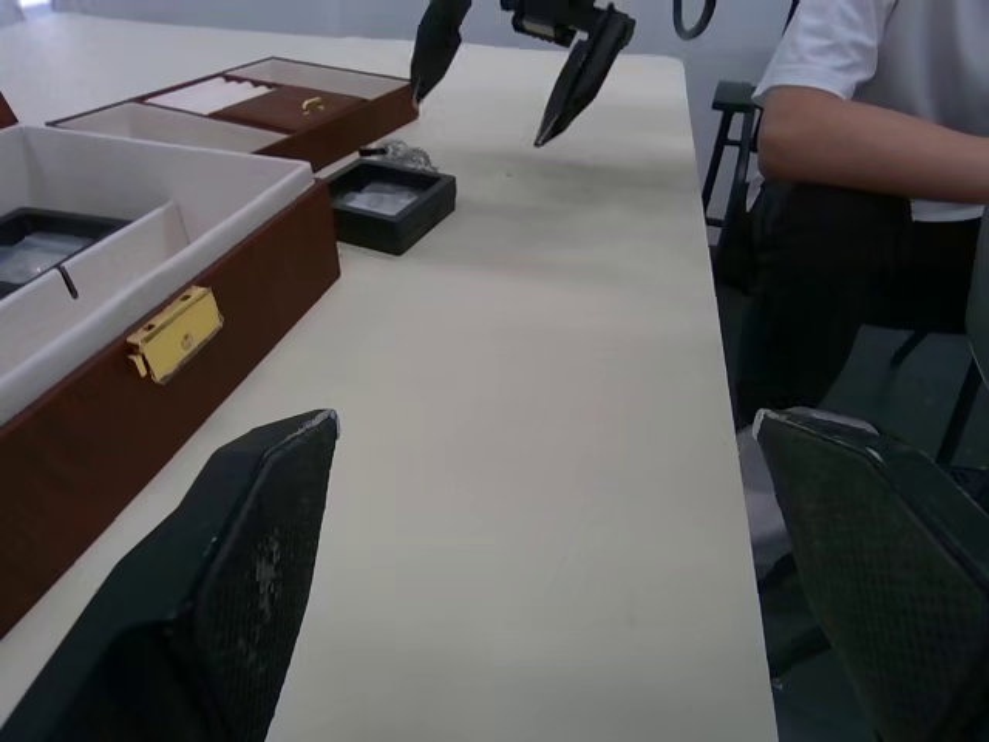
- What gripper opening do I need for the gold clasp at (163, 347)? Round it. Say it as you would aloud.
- two centimetres
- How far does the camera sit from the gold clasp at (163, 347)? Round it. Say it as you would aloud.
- nineteen centimetres
